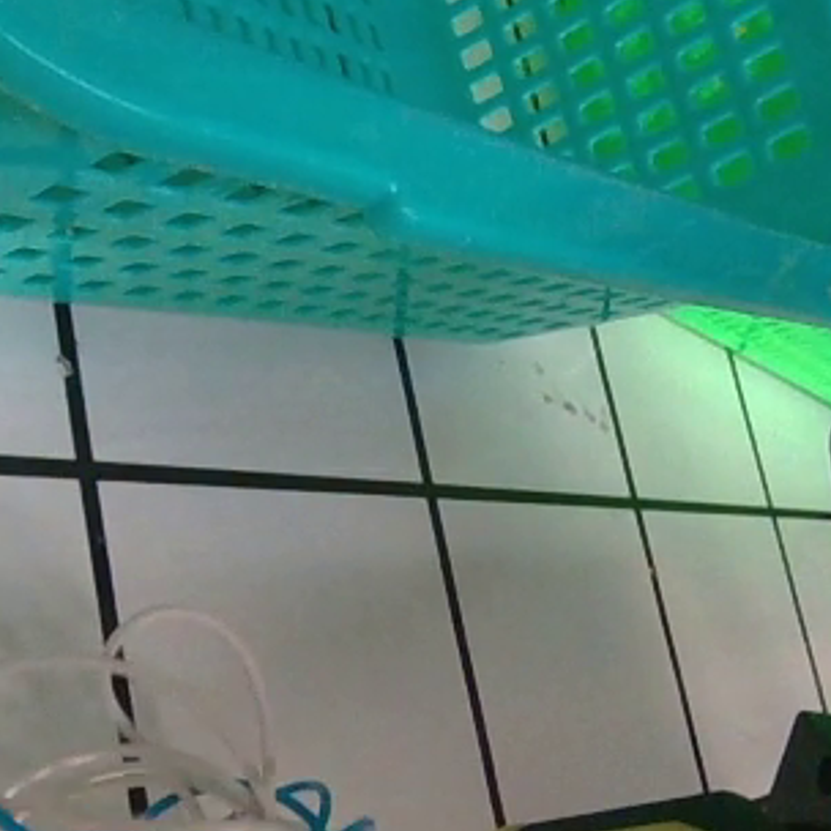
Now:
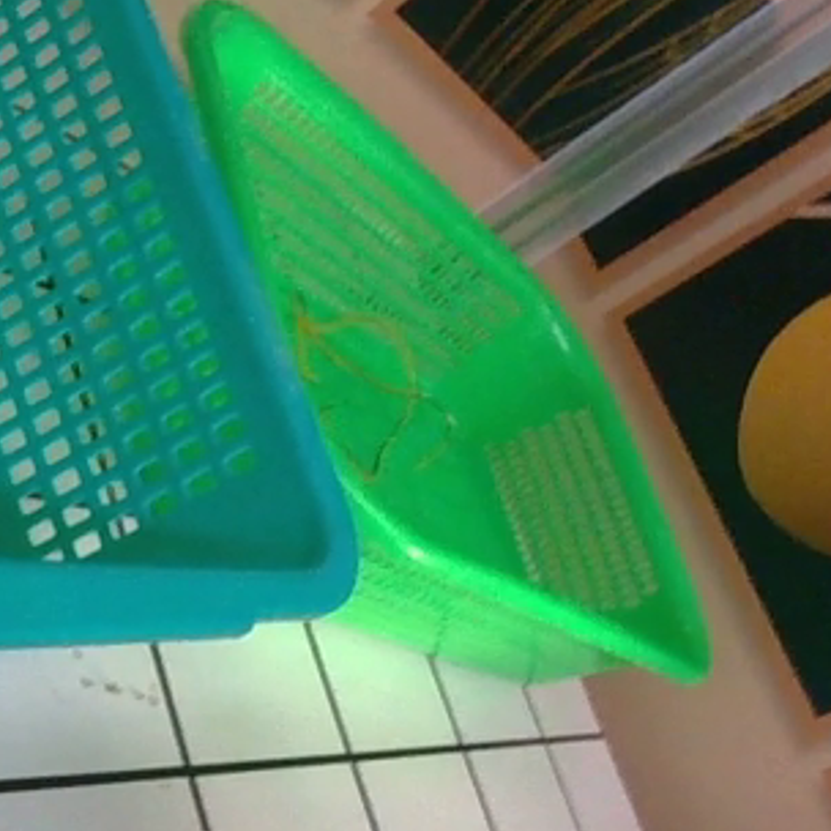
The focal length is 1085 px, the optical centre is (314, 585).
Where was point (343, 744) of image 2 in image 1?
[764, 497]
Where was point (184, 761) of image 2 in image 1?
[631, 493]
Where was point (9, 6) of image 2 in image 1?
out of view
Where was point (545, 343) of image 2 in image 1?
out of view
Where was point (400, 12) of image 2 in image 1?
out of view
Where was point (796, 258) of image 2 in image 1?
out of view
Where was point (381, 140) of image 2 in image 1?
out of view
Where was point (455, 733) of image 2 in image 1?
out of view
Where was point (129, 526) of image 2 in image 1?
hidden
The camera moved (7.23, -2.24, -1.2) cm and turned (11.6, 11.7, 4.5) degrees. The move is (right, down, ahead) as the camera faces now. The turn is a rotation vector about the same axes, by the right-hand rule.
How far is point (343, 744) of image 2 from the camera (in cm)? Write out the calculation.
Same point in image 1: (764, 497)
Lens distortion: small
Corrected for the turn = (764, 497) rotated by (-11.6, -11.7, -4.5) degrees = (522, 692)
Shift in x = 522 - 343 = 179 px
Pixels from centre = 522 - 314 = 208 px
Depth = (focal length * move right - pixels from centre * move ahead) / shift = (1085 * 7.23 - 208 * (-1.2)) / 179 = (7844.55 - (-249.6)) / 179 = 8094.15 / 179 = 45.2 cm
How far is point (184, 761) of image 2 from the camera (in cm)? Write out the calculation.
Same point in image 1: (631, 493)
Lens distortion: small
Corrected for the turn = (631, 493) rotated by (-11.6, -11.7, -4.5) degrees = (402, 698)
Shift in x = 402 - 184 = 218 px
Pixels from centre = 402 - 314 = 88 px
Depth = (focal length * move right - pixels from centre * move ahead) / shift = (1085 * 7.23 - 88 * (-1.2)) / 218 = (7844.55 - (-105.6)) / 218 = 7950.15 / 218 = 36.5 cm
